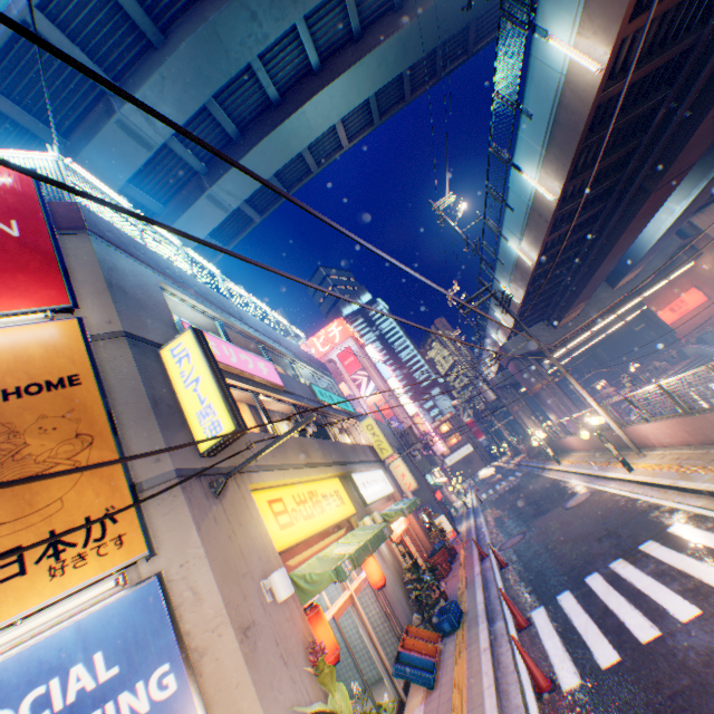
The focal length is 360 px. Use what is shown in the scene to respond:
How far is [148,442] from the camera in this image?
19.2 feet

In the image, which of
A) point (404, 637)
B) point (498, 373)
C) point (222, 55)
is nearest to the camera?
point (404, 637)

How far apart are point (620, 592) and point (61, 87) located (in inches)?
1013

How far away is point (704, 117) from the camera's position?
1097 centimetres

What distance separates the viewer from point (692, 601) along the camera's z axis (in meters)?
5.86

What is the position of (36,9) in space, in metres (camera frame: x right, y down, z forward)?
(-11.90, -12.89, 13.24)

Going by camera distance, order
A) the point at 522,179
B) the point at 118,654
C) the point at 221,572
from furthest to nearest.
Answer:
1. the point at 522,179
2. the point at 221,572
3. the point at 118,654

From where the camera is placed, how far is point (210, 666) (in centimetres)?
456

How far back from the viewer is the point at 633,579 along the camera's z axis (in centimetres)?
740

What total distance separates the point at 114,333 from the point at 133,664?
5.20 meters

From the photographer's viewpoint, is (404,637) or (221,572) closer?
(221,572)

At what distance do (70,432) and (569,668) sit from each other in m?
9.05

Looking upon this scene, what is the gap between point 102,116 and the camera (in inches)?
636

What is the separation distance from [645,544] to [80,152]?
24.9 meters

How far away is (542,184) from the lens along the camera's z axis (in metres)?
13.8

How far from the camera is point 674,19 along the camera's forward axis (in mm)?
9164

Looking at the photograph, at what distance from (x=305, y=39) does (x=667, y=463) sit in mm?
24396

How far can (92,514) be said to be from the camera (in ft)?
15.9

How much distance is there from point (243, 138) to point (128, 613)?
75.0 feet

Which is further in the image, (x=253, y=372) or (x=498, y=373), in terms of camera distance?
(x=498, y=373)

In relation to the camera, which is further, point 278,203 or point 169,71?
point 278,203

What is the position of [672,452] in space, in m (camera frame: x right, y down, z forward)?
(10.83, 3.28, 12.27)

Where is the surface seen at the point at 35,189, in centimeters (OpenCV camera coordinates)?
(-705, -368, 782)
